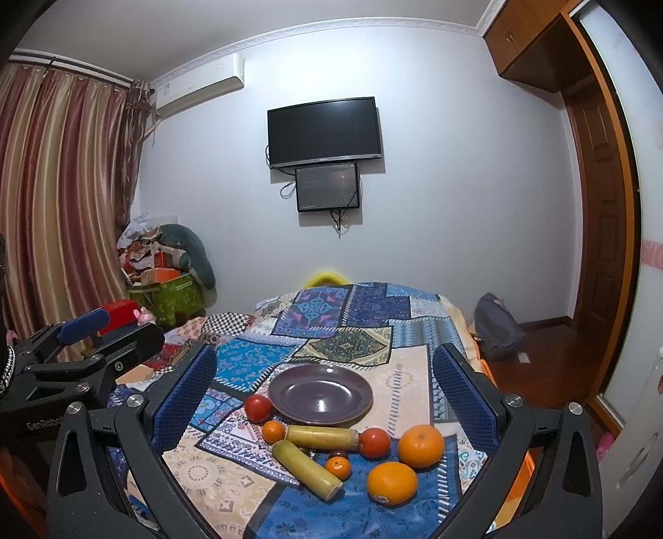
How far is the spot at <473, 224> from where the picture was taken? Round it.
Roughly 148 centimeters.
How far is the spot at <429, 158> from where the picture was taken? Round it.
Roughly 144 centimeters.
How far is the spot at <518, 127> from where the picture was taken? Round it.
Roughly 124 centimeters.
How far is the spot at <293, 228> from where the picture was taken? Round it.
Roughly 169 centimeters.
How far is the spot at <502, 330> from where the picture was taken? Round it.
Roughly 131 centimeters.
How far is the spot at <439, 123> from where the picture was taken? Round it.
Roughly 137 centimeters.
